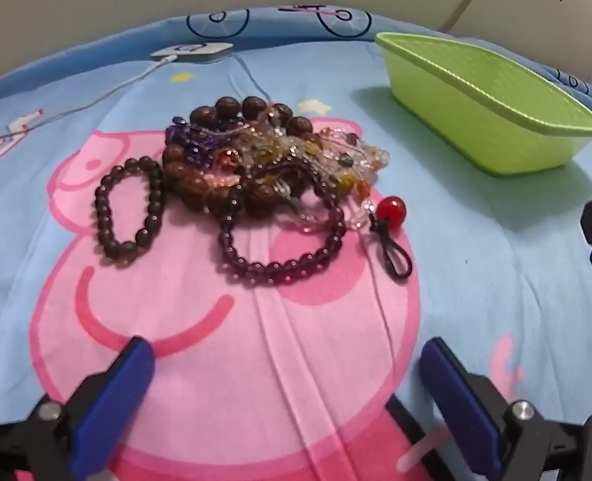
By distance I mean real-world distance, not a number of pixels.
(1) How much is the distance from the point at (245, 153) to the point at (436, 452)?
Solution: about 16.7 centimetres
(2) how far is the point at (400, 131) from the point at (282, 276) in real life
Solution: about 15.0 centimetres
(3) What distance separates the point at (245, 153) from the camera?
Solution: about 17.1 centimetres
